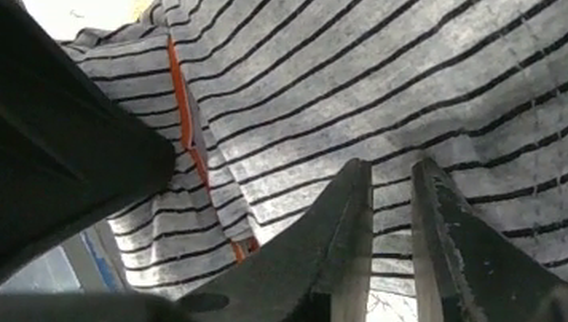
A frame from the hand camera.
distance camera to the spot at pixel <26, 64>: 0.178 m
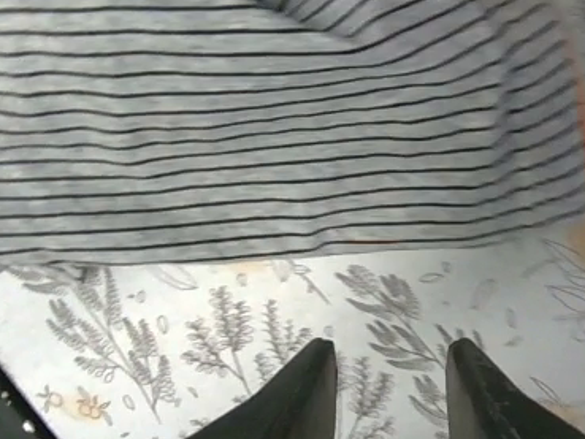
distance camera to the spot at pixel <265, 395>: 0.110 m
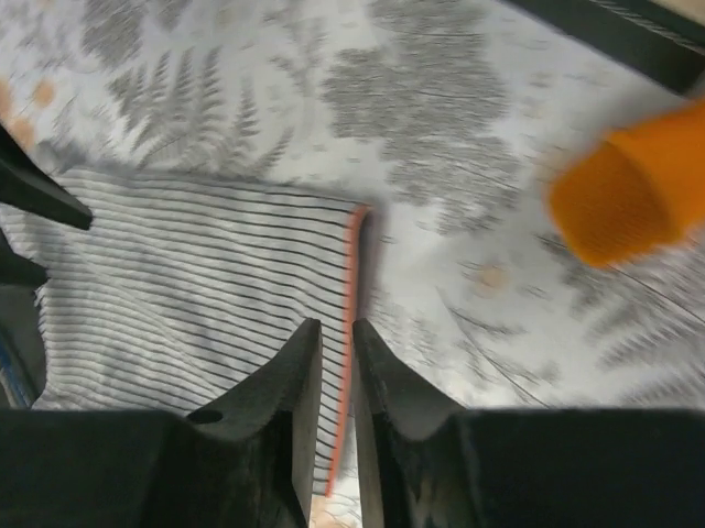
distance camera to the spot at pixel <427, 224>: 0.238 m
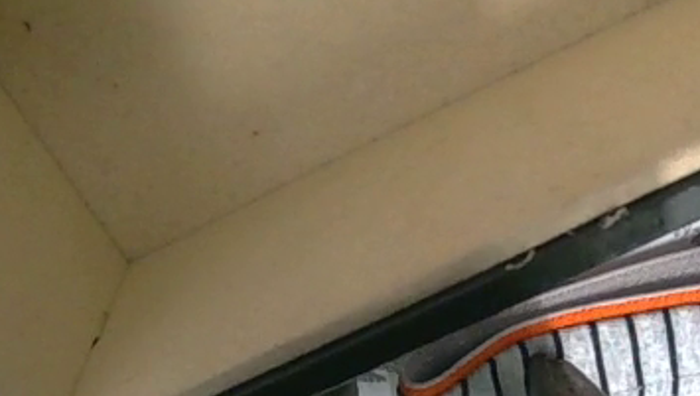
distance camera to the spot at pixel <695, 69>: 0.096 m
